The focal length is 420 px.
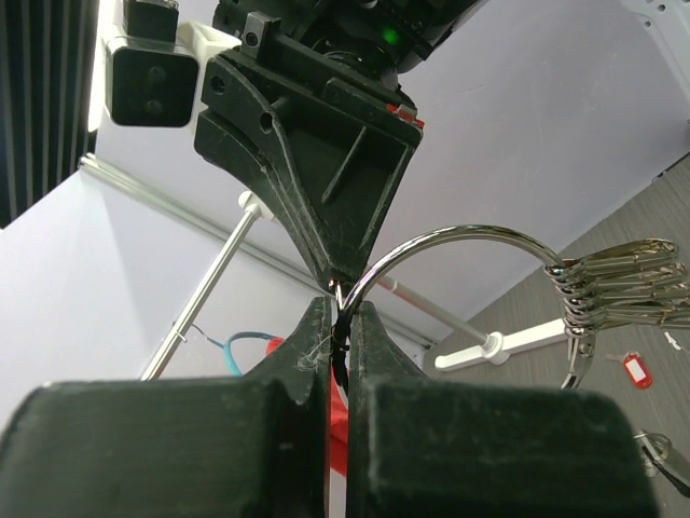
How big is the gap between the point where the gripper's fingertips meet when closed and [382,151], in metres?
0.081

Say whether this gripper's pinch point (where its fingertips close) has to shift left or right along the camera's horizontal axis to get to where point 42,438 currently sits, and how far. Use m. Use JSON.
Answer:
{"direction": "left", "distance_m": 0.020}

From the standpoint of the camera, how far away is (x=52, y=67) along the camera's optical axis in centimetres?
221.4

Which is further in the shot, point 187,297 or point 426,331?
point 426,331

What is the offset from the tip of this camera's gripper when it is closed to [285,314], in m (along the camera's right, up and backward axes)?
(-0.138, -0.108, -0.836)

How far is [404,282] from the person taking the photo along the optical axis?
1.023m

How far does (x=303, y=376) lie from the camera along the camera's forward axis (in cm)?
8.0

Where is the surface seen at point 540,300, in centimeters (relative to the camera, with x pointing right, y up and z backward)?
(36.2, -7.4, -77.9)

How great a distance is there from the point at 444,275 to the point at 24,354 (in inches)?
32.31

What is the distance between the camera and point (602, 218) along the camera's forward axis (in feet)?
2.540

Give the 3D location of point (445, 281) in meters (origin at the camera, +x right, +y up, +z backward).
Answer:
(0.235, -0.048, -0.993)

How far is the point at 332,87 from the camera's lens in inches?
7.39

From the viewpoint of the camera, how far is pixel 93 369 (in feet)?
2.356

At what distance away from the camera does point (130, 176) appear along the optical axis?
965mm

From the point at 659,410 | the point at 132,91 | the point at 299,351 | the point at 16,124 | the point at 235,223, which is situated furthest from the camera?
the point at 16,124

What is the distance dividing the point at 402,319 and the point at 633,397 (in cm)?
61.6

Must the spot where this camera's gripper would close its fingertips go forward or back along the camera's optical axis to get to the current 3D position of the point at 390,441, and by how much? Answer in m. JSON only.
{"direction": "back", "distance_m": 0.116}

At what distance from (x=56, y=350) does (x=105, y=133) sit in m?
0.474

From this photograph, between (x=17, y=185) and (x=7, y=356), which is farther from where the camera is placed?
(x=17, y=185)

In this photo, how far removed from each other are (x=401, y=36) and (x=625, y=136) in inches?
24.12

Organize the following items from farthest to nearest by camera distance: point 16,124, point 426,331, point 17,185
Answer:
point 17,185
point 16,124
point 426,331

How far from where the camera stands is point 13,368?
2.180 feet

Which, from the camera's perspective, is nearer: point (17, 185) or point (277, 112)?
point (277, 112)

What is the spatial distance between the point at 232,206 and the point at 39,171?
2478 mm

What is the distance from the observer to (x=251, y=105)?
18.0cm

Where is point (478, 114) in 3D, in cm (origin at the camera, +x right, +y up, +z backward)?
(22.9, 25.1, -72.6)

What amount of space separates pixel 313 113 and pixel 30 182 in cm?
329.5
